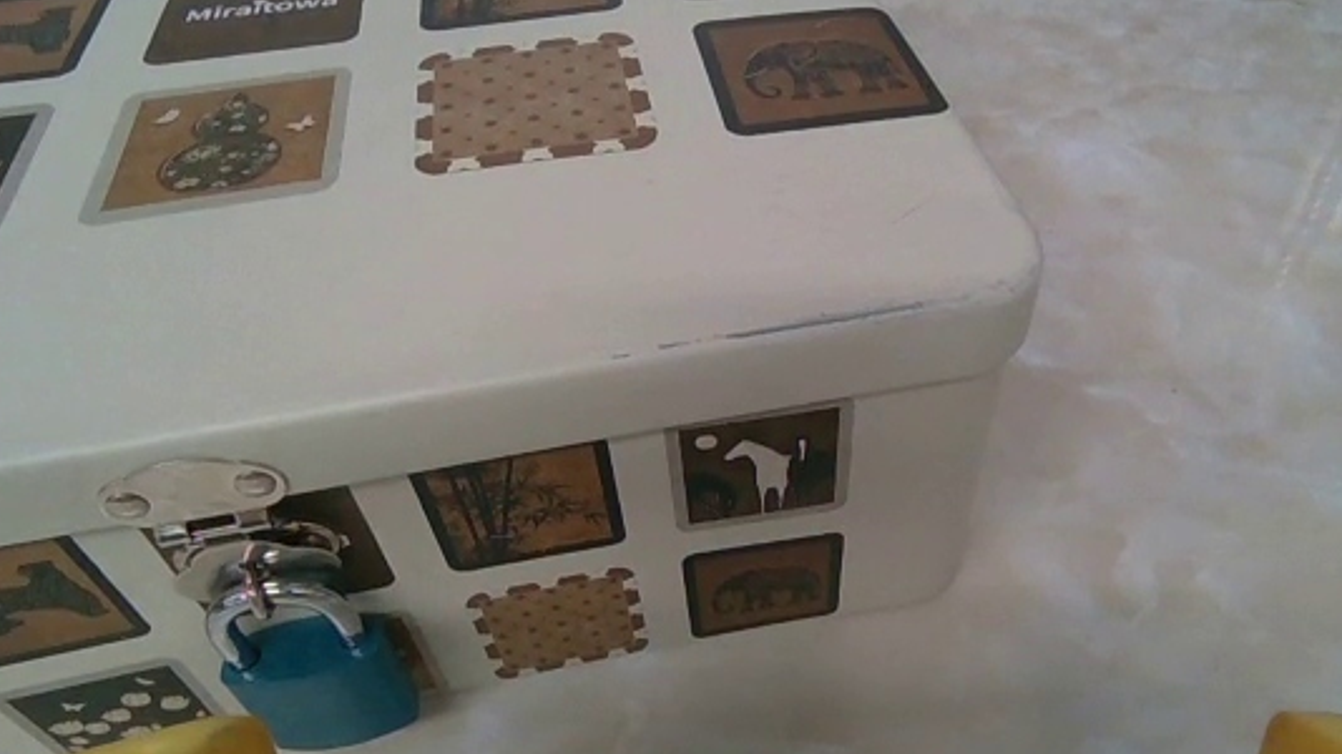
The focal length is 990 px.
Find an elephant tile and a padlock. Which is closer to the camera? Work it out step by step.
Elephant tile: pixel (840, 66), depth ~ 17.9 cm
Padlock: pixel (320, 677), depth ~ 15.6 cm
Depths: 15.6 < 17.9
Closer to the camera: padlock
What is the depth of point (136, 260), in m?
0.14
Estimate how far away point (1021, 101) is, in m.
0.33
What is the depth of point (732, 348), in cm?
13.6
